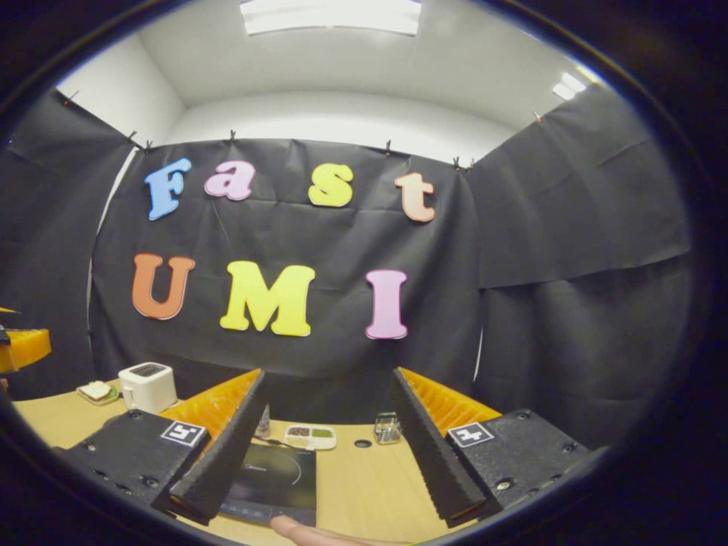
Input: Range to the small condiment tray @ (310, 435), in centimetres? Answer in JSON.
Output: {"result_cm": 58.1}
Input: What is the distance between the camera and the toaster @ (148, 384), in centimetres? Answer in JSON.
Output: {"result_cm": 42.4}
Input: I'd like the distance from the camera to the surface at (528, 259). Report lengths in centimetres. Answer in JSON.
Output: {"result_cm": 75.3}
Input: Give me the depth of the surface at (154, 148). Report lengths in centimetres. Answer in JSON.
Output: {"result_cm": 86.0}
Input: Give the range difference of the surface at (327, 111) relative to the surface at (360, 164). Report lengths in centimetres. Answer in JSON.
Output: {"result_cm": 43.2}
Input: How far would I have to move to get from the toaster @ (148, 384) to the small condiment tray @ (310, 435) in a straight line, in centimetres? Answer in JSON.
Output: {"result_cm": 54.2}
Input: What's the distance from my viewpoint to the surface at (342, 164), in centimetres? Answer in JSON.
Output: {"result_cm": 111.7}
